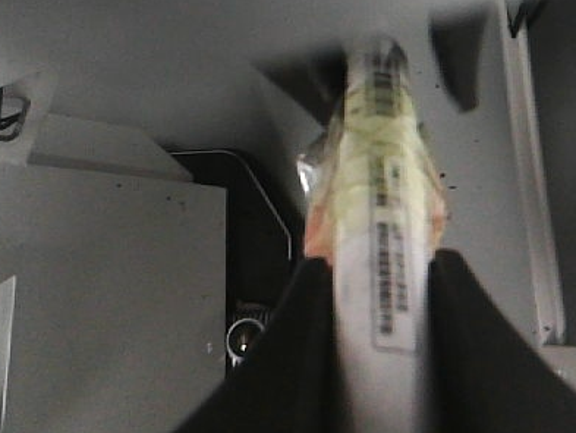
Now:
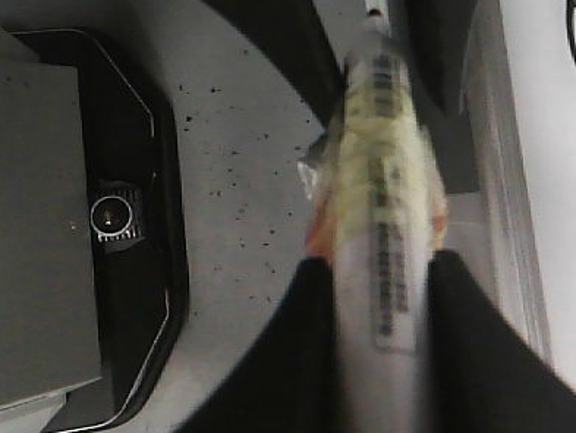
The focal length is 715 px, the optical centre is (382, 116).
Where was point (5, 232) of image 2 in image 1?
[149, 351]
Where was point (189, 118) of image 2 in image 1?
hidden
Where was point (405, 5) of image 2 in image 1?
moved
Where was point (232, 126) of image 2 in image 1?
hidden
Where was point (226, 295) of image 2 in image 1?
hidden
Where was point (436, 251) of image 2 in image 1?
on the gripper
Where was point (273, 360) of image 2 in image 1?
on the gripper
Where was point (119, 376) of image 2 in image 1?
out of view
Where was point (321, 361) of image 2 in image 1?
on the gripper
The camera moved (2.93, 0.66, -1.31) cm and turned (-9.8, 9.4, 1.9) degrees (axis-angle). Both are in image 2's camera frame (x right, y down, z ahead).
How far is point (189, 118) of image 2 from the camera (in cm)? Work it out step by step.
Match in image 1: hidden, so can't triangulate
Estimated depth ≈ 108.6 cm
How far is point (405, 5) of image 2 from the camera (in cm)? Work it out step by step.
Match in image 1: it moved, so can't triangulate
Estimated depth ≈ 16.2 cm
